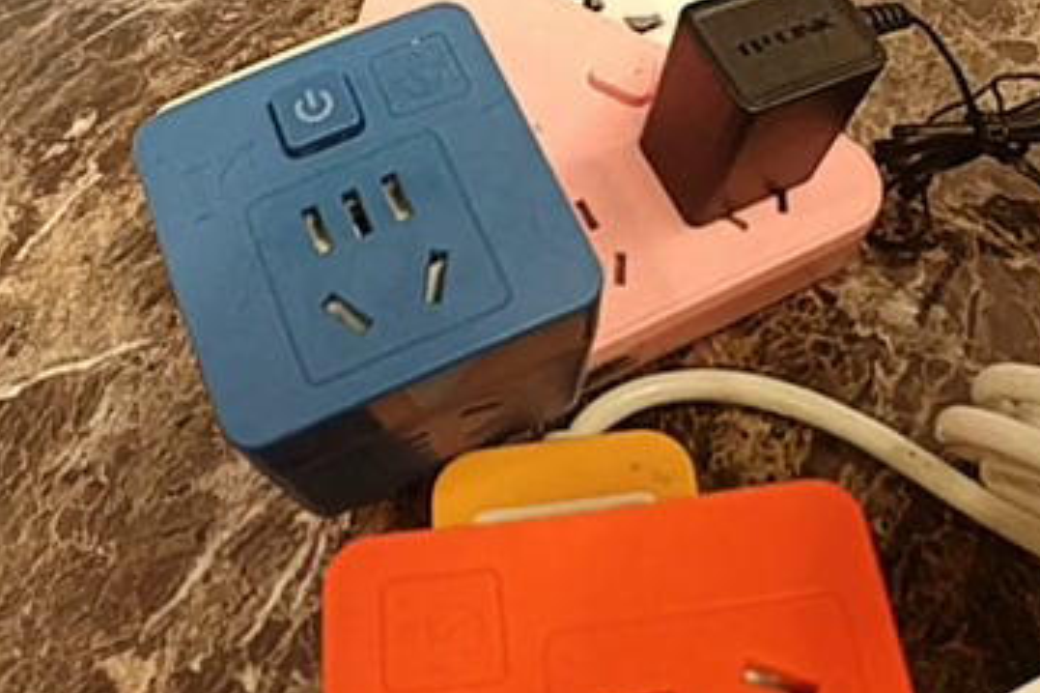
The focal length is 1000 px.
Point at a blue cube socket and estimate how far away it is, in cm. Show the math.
Pixel: (380, 259)
Opposite edges: (189, 334), (557, 187)
Size in the image = sqrt((557 - 189)^2 + (334 - 187)^2) = 396 px
Real size ≈ 5.7 cm
Distance = focal length * real size / size in the image = 1000 * 5.7 / 396 = 14.4 cm
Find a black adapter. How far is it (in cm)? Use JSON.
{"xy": [772, 59], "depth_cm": 16.9}
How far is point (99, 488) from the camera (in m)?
0.220
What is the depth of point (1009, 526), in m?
0.191
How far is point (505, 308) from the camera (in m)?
0.135
